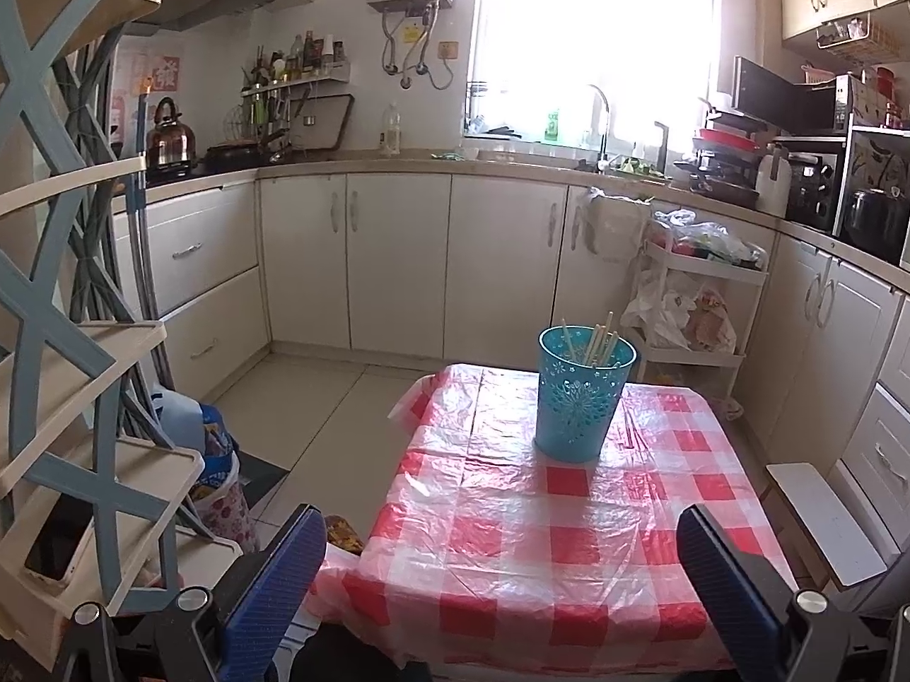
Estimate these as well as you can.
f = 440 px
Q1. Quick check: width of the teal cup at [582, 397]?
A1. About 11.2 cm

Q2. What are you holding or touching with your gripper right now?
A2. Nothing; the gripper is open and empty.

Q3. Now determine: the table at [544, 547] or the teal cup at [582, 397], which is farther from the camera?
A3. The teal cup

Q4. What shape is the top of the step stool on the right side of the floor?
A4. A long rectangle

Q5. how long the teal cup at [582, 397] is?
A5. About 19.9 cm

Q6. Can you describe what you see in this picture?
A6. A kitchen with white cabinets and a bright window, where a small table with a red and white checked cover holds a teal container of thin sticks, with shelves and a cart of bags nearby.

